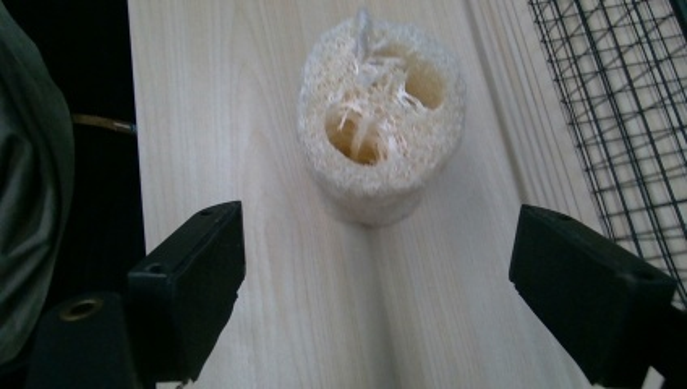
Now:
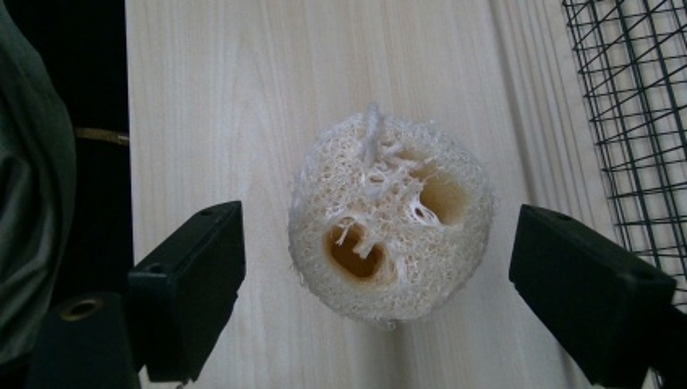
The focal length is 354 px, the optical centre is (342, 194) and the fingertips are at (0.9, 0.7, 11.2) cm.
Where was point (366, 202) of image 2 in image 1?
[360, 90]
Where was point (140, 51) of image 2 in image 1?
[142, 22]
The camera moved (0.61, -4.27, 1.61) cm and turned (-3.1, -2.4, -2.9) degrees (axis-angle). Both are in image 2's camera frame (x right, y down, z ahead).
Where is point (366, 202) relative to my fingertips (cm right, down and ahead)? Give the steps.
Same point in image 1: (360, 90)
Lens distortion: small
Corrected for the turn = (360, 90) rotated by (3.1, 2.4, 2.9) degrees = (381, 70)
Parallax in y = 70 - 202 = -132 px
Pixels from centre = 70 - 194 = -124 px
Depth = (focal length × move down - pixels from centre × move ahead) / parallax = (354 × (-4.27) - (-124) × 1.61) / (-132) = (-1511.58 - (-199.64)) / (-132) = -1311.94 / (-132) = 9.9 cm
Right of the camera = (x - centre x) × depth / focal length = (366 - 342) × 9.9 / 354 = 0.7 cm
Down from the camera = (y - centre y) × depth / focal length = (202 - 194) × 9.9 / 354 = 0.2 cm
Offset = (right, down, depth) - fingertips = (0.7, 0.2, 9.9) - (0.9, 0.7, 11.2) = (-0.2, -0.5, -1.3) cm
Would closing now pinch that exact spot? yes
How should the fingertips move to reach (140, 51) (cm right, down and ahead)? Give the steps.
Same point in image 1: (142, 22)
Lens distortion: small
Corrected for the turn = (142, 22) rotated by (3.1, 2.4, 2.9) degrees = (165, -8)
Parallax in y = -8 - 51 = -59 px
Pixels from centre = -8 - 194 = -202 px
Depth = (focal length × move down - pixels from centre × move ahead) / parallax = (354 × (-4.27) - (-202) × 1.61) / (-59) = (-1511.58 - (-325.22)) / (-59) = -1186.36 / (-59) = 20.1 cm
Right of the camera ≈ -11.7 cm
Down from the camera ≈ -8.2 cm
Offset = (right, down, depth) - fingertips = (-11.7, -8.2, 20.1) - (0.9, 0.7, 11.2) = (-12.6, -8.9, 8.9) cm
Would closing now pinch that exact spot? no
